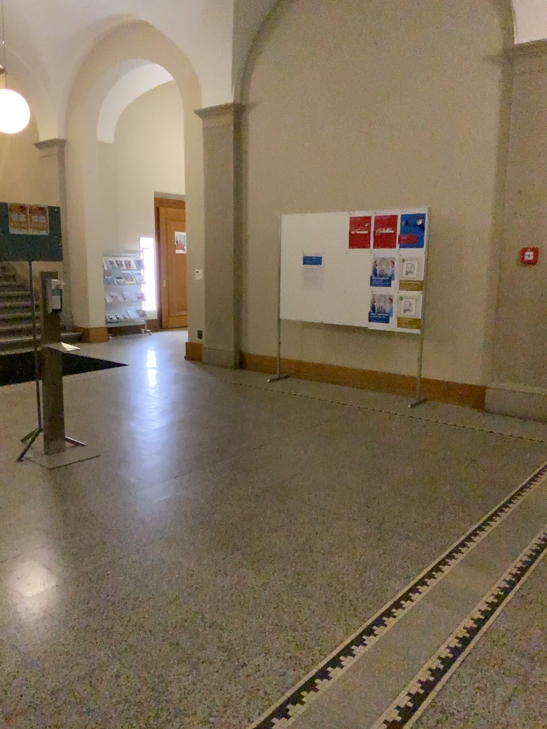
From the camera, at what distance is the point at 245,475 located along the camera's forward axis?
4.05 m

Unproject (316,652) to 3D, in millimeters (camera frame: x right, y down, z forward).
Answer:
(164, 1105, 2258)

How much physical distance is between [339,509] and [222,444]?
4.56 feet

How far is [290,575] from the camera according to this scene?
9.20ft

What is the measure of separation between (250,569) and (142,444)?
2016 millimetres

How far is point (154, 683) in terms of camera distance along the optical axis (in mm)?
2084

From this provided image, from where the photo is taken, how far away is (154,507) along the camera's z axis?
3.53 m

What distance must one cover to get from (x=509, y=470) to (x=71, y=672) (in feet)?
10.2

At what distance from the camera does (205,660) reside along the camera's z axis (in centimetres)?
220

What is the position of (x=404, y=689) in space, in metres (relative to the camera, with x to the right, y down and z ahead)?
(0.45, 1.14, 2.07)

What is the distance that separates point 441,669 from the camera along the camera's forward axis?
85.7 inches

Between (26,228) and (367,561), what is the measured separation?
327cm

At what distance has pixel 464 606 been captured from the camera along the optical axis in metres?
2.56

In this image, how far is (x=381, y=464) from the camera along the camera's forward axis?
14.1 ft

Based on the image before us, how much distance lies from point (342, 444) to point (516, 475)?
1.28 m

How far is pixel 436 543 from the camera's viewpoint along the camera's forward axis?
3125 mm

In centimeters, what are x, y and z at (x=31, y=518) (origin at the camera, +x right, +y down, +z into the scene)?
(-134, 90, 337)

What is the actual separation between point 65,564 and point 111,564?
0.70ft
